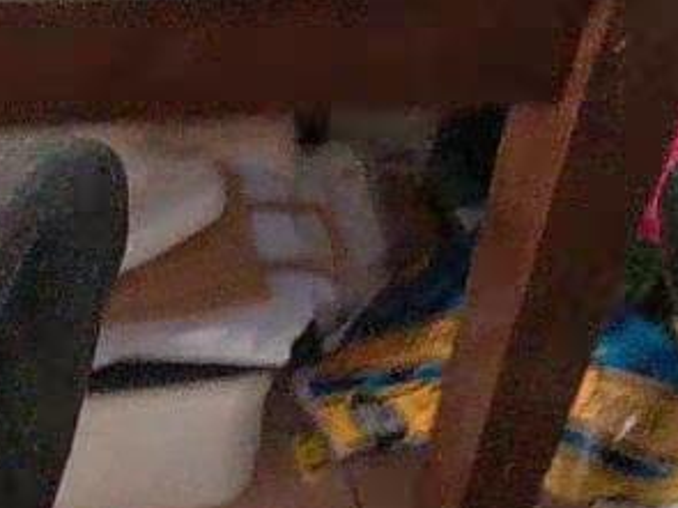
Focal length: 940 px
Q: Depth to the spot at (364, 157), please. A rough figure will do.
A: roughly 126 centimeters
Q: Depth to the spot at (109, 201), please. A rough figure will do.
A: roughly 10 centimeters
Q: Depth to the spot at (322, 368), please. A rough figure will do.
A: roughly 94 centimeters
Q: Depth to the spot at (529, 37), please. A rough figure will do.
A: roughly 41 centimeters
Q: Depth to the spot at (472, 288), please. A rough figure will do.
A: roughly 57 centimeters
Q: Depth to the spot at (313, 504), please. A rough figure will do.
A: roughly 98 centimeters
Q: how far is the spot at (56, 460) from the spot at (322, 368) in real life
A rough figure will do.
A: roughly 87 centimeters
